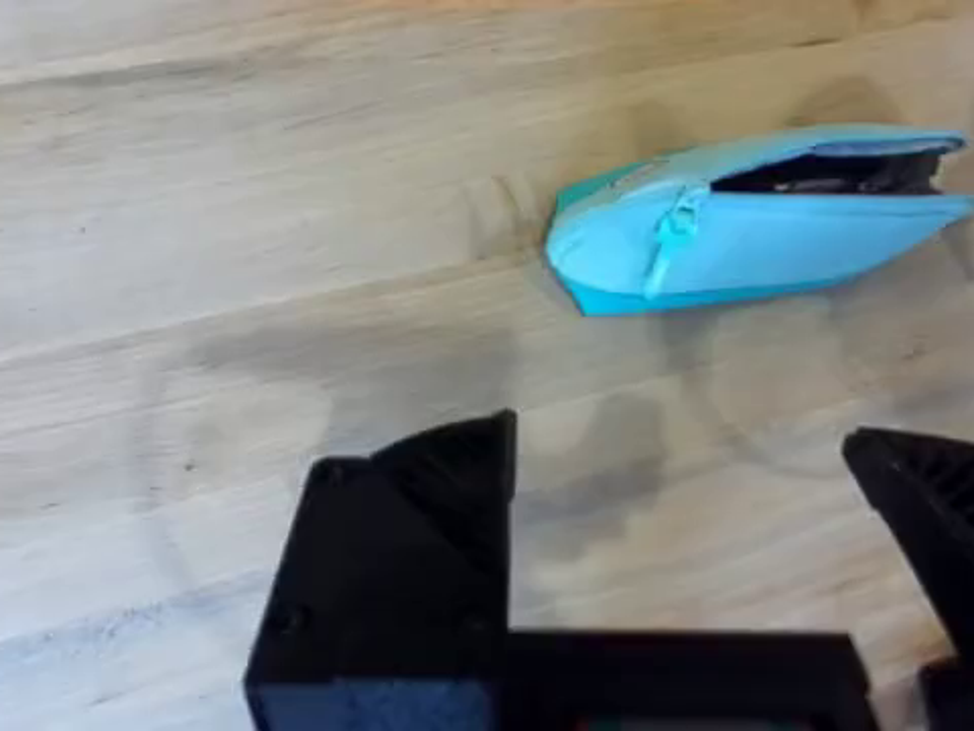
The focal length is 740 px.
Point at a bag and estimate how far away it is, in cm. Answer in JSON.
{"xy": [755, 216], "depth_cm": 35.8}
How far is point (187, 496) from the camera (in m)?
0.392
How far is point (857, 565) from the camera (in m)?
0.472
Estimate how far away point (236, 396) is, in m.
0.398
